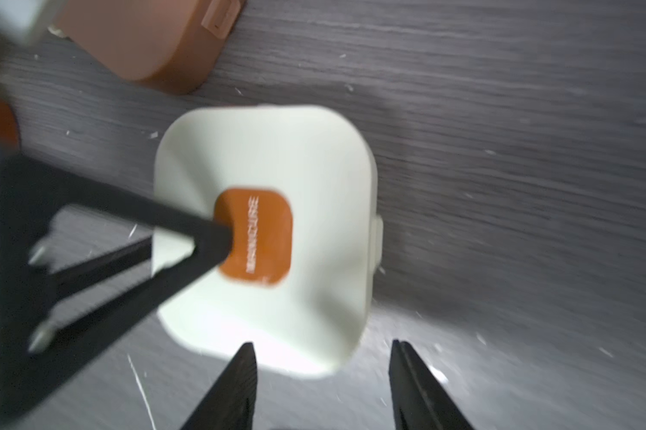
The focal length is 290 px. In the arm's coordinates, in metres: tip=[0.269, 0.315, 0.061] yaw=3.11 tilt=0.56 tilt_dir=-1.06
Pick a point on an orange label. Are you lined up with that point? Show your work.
Orange label: at (256, 236)
Where the gripper would land: (351, 329)
Error right in the image ≈ -0.040 m
Error up in the image ≈ 0.032 m
Image right, in the arm's axes = (cos(yaw), sin(yaw)) = (cos(3.11), sin(3.11)) = (-1.000, 0.032)
Image up, in the arm's axes = (-sin(yaw), cos(yaw)) = (-0.032, -1.000)
Move = error right × image right + error up × image up = -0.040 × (-1.000, 0.032) + 0.032 × (-0.032, -1.000) = (0.039, -0.033) m
Goal = tip + move = (0.269, 0.315) + (0.039, -0.033) = (0.308, 0.282) m
Length of the move = √(0.039² + (-0.033)²) = 0.051 m
Lined up (within 0.02 m)? 0.051 ≥ 0.02, so no
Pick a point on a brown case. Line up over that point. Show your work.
Brown case: at (165, 19)
Where the gripper would land: (351, 329)
Error right in the image ≈ -0.089 m
Error up in the image ≈ 0.123 m
Image right, in the arm's axes = (cos(yaw), sin(yaw)) = (cos(3.11), sin(3.11)) = (-1.000, 0.032)
Image up, in the arm's axes = (-sin(yaw), cos(yaw)) = (-0.032, -1.000)
Move = error right × image right + error up × image up = -0.089 × (-1.000, 0.032) + 0.123 × (-0.032, -1.000) = (0.085, -0.126) m
Goal = tip + move = (0.269, 0.315) + (0.085, -0.126) = (0.354, 0.189) m
Length of the move = √(0.085² + (-0.126)²) = 0.152 m
Lined up to begin with (within 0.02 m)? 0.152 ≥ 0.02, so no
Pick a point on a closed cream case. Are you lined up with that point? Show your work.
Closed cream case: at (289, 153)
Where the gripper would land: (351, 329)
Error right in the image ≈ -0.025 m
Error up in the image ≈ 0.064 m
Image right, in the arm's axes = (cos(yaw), sin(yaw)) = (cos(3.11), sin(3.11)) = (-1.000, 0.032)
Image up, in the arm's axes = (-sin(yaw), cos(yaw)) = (-0.032, -1.000)
Move = error right × image right + error up × image up = -0.025 × (-1.000, 0.032) + 0.064 × (-0.032, -1.000) = (0.023, -0.065) m
Goal = tip + move = (0.269, 0.315) + (0.023, -0.065) = (0.292, 0.250) m
Length of the move = √(0.023² + (-0.065)²) = 0.069 m
Lined up (within 0.02 m)? 0.069 ≥ 0.02, so no
